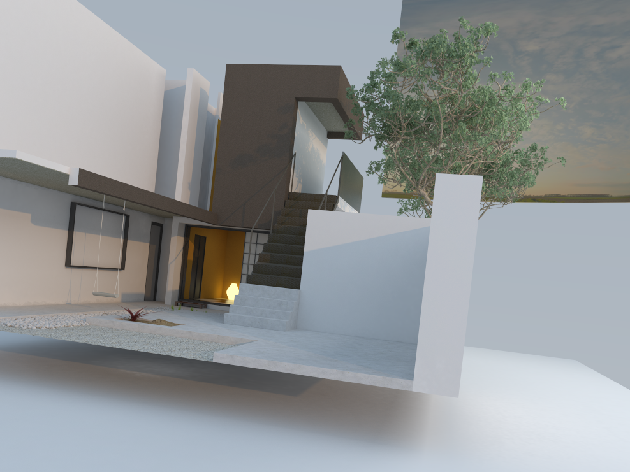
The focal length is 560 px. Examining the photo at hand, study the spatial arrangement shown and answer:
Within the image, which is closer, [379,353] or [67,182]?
[379,353]

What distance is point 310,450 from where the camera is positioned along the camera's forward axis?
18.2ft

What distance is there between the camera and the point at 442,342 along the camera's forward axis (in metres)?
5.93

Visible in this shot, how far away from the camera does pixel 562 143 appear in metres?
21.8

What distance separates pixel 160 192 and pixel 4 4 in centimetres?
618

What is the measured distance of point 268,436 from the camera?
5.87 metres

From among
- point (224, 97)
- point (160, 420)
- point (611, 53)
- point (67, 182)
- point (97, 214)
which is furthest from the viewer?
point (611, 53)

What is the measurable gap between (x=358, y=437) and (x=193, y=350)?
247 cm

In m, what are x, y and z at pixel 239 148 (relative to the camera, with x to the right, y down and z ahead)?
(-1.76, -2.01, 13.33)

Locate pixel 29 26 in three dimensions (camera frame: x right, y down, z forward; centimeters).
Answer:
(-486, -355, 996)

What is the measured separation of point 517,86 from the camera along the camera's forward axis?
23.0m

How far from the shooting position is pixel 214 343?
813 centimetres

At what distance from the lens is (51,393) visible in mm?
6718

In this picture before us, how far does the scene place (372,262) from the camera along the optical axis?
33.5 feet

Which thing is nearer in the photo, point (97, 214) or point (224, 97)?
point (97, 214)

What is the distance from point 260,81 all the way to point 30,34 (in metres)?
4.94

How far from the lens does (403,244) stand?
10.1 m

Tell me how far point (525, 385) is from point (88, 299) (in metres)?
9.28

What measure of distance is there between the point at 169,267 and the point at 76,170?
18.8ft

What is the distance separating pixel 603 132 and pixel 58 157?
18531 mm

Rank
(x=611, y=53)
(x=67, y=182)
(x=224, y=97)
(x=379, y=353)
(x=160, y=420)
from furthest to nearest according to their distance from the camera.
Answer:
(x=611, y=53)
(x=224, y=97)
(x=67, y=182)
(x=379, y=353)
(x=160, y=420)

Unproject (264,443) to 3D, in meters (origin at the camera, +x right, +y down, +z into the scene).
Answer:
(-0.51, 2.13, 5.61)

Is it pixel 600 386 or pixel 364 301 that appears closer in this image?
pixel 364 301
